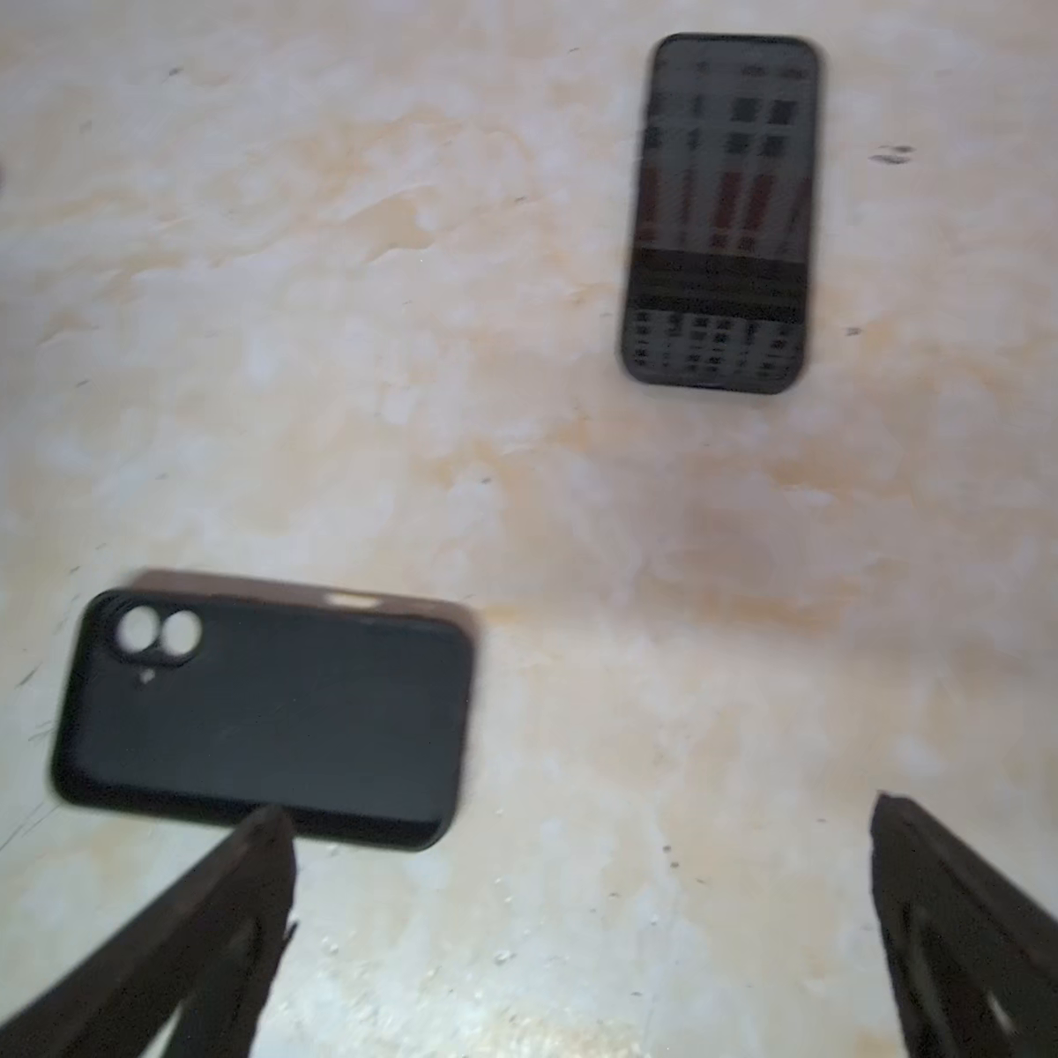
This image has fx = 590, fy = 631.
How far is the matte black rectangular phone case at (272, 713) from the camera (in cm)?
22.5
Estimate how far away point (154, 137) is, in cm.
27.8
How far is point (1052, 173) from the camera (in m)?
0.246
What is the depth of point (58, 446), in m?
0.248
